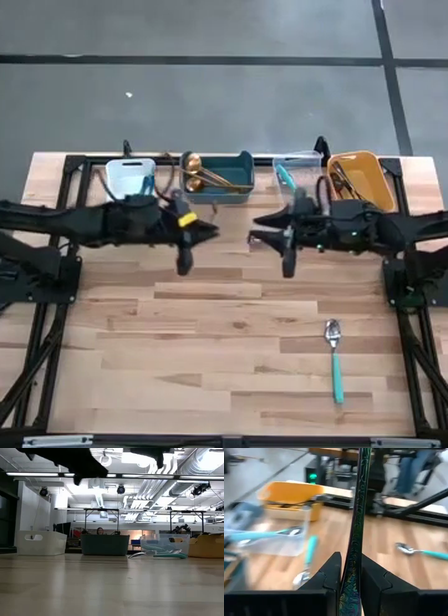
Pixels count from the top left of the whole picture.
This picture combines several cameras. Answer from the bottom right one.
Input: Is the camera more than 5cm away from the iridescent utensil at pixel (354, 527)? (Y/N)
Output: Y
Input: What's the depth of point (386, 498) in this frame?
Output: 70.0cm or so.
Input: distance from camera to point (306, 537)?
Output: Maybe 47.0cm.
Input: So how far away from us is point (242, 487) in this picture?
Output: The camera is 250.2cm from point (242, 487).
